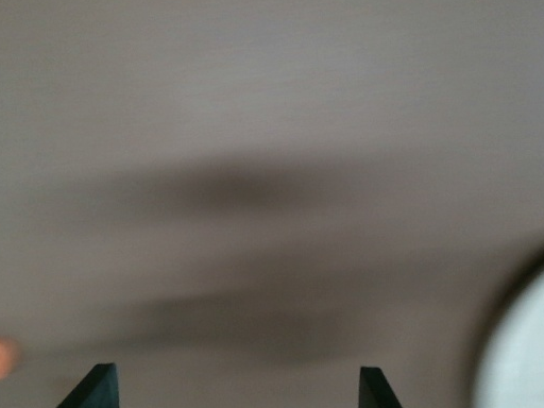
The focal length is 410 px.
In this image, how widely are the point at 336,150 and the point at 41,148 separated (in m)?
0.155

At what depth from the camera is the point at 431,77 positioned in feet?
0.705

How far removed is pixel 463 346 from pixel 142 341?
0.617 ft

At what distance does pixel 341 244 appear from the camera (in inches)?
8.96

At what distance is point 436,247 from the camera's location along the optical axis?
0.750 feet

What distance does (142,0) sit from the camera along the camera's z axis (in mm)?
206

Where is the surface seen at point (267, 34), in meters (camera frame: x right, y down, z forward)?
(-0.002, -0.085, 0.210)

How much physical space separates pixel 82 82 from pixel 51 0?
0.132 ft

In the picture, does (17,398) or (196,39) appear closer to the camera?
(196,39)

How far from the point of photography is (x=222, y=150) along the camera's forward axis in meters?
0.218

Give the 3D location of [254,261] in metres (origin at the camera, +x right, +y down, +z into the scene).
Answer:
(-0.010, 0.032, 0.228)

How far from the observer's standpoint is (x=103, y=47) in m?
0.209

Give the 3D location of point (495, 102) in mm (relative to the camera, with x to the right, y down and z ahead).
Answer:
(117, -53, 218)

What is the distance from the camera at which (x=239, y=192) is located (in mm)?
222

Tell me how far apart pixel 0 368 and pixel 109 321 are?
70 millimetres

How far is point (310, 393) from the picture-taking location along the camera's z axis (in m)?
0.241

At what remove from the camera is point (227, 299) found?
23.1cm

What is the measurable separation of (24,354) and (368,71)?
24.9 centimetres

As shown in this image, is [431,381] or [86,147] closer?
[86,147]

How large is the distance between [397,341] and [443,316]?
1.18 inches
